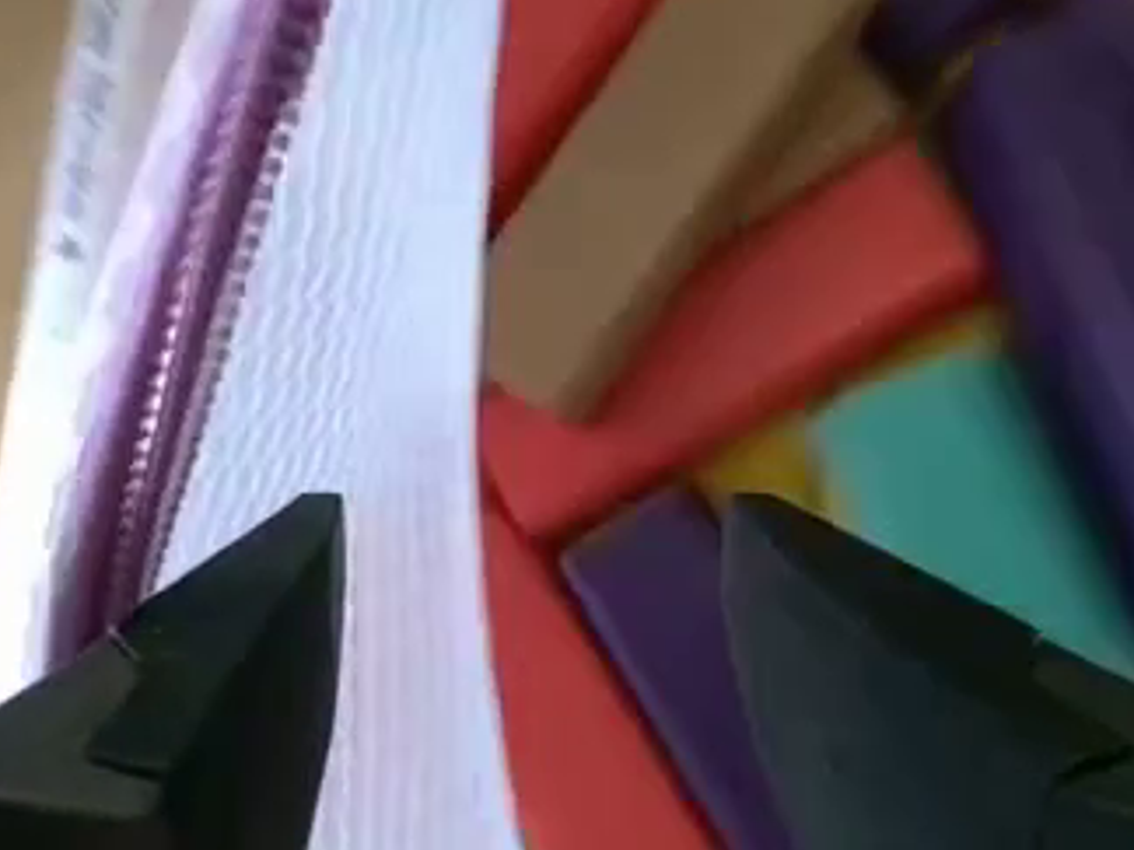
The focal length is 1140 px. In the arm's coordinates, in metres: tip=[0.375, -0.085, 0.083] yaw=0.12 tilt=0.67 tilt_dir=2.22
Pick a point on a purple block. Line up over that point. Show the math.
Purple block: at (642, 568)
Where the gripper would land: (665, 570)
Gap right in the picture ~ -0.004 m
Gap up in the picture ~ 0.000 m
Picture right, in the arm's axes = (cos(yaw), sin(yaw)) = (cos(0.12), sin(0.12)) = (0.993, 0.120)
Picture up, in the arm's axes = (-sin(yaw), cos(yaw)) = (-0.120, 0.993)
Move = gap right * picture right + gap up * picture up = -0.004 * (0.993, 0.120) + 0.000 * (-0.120, 0.993) = (-0.004, 0.000) m
Target = tip + move = (0.375, -0.085) + (-0.004, 0.000) = (0.371, -0.085) m
Distance to move = sqrt((-0.004)**2 + 0.000**2) = 0.004 m
Lined up to begin with (within 0.02 m)? 0.004 < 0.02, so yes
